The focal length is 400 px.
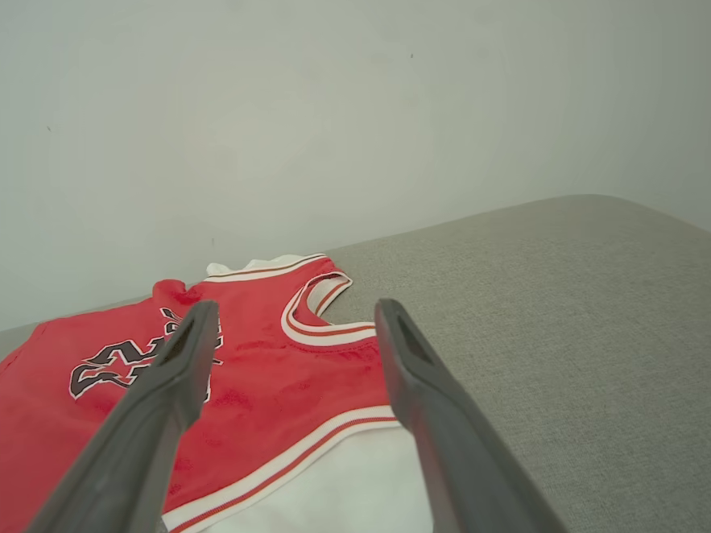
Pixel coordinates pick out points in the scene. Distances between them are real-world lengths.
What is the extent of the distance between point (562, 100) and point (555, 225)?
0.29 metres

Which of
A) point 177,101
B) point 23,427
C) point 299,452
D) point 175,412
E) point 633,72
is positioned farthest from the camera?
point 633,72

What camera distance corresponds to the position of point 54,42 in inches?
19.82

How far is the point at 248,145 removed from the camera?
1.965 feet

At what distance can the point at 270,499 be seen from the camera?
8.44 inches

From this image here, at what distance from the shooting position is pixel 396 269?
1.349ft

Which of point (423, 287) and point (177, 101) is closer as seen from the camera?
point (423, 287)

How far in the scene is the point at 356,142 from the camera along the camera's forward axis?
24.35 inches

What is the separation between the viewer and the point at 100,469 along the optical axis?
0.06m

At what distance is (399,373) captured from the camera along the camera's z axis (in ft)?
0.29

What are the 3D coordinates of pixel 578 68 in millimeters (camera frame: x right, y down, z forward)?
(326, -292, 611)

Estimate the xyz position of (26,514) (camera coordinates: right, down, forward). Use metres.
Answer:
(-0.211, 0.161, 0.223)

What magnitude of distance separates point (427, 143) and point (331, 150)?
0.15 metres

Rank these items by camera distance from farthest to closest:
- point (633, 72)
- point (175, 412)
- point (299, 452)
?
point (633, 72), point (299, 452), point (175, 412)

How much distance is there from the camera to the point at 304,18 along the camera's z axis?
53.8 cm

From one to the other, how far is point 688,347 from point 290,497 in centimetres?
26.4

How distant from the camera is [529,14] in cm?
57.3

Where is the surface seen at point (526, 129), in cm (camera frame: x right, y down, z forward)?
(26.1, -21.2, 64.1)

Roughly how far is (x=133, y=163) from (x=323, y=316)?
448 millimetres

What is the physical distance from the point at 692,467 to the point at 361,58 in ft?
1.84

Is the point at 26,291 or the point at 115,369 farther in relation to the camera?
the point at 26,291

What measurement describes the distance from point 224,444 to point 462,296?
22.0cm

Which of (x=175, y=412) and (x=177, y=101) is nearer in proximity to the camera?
(x=175, y=412)
